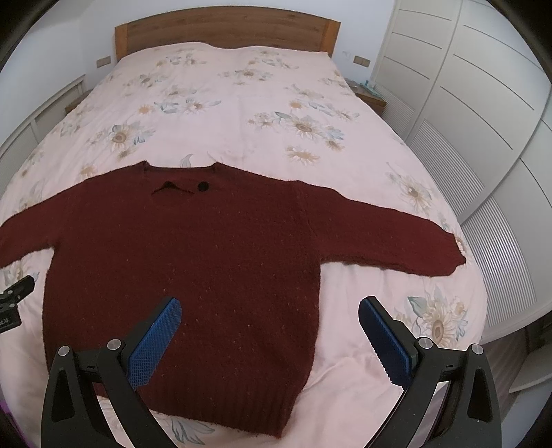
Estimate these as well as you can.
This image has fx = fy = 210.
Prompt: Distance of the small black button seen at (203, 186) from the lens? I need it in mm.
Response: Approx. 377 millimetres.

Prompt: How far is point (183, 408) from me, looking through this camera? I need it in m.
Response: Approx. 0.185 metres.

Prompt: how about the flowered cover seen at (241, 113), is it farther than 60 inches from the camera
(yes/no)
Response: No.

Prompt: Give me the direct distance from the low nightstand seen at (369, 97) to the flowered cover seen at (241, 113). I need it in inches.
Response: Approx. 55.7 inches.

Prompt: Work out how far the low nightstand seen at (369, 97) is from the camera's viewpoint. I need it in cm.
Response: Approx. 136.3 centimetres.

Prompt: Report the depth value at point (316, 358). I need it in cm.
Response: Approx. 25.7 centimetres.

